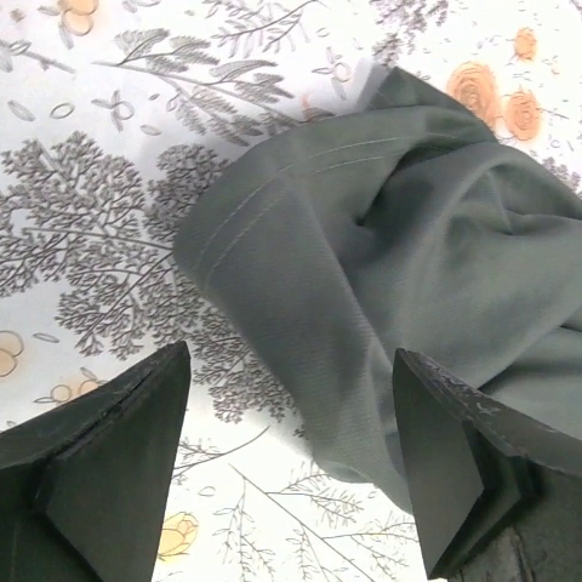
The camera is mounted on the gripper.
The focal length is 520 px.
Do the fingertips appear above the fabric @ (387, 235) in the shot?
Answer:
no
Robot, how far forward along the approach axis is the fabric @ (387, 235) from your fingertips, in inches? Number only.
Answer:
3.0
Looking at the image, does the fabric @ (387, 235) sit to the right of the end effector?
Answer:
yes
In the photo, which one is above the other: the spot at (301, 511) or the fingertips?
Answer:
the fingertips
